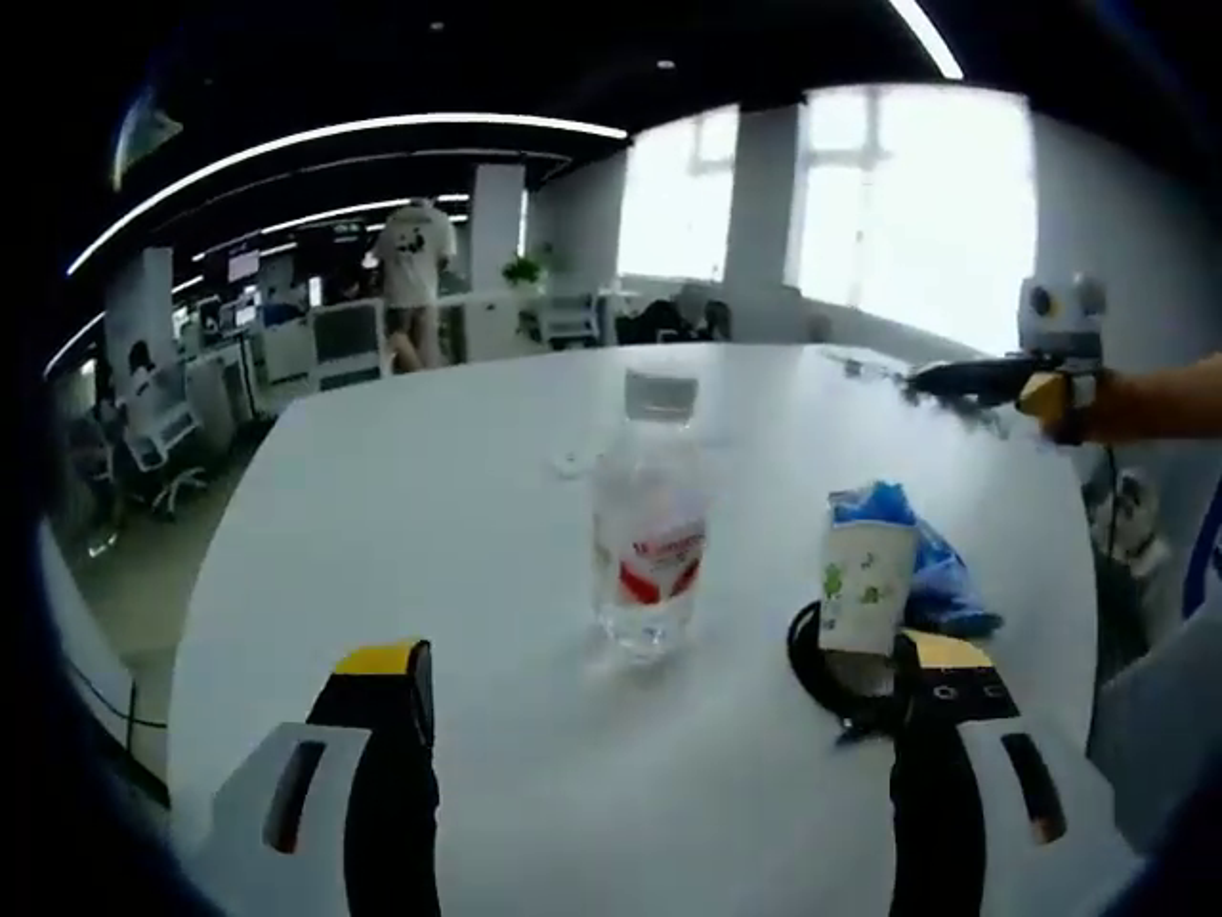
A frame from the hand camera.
> Relative to the camera, where is the paper cup? Axes are x forward, y left, z up; units are meters.
[0.221, -0.135, -0.052]
> Estimate the offset from the camera to the bottle in meters, expressed along x forward, y left, z up.
[0.179, -0.001, -0.015]
